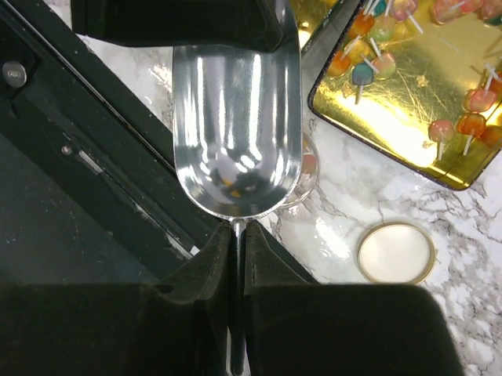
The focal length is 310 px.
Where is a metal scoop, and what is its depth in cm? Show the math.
Pixel: (238, 97)
Endpoints: (183, 188), (293, 186)
Span in pixels = sqrt((293 - 183)^2 + (188 - 186)^2) = 110 px
Physical span: about 5.0 cm
Depth = focal length * physical span / span in pixels = 310 * 5.0 / 110 = 14.1 cm
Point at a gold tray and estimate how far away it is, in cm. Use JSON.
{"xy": [440, 63], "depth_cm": 29.6}
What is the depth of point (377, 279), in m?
0.374
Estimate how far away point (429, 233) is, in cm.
35.0
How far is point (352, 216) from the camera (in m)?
0.357
